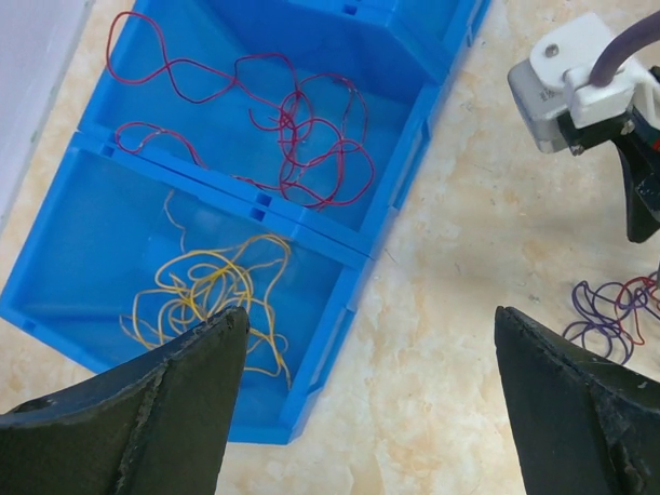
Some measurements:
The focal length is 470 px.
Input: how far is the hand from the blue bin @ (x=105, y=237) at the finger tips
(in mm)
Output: approximately 338 mm
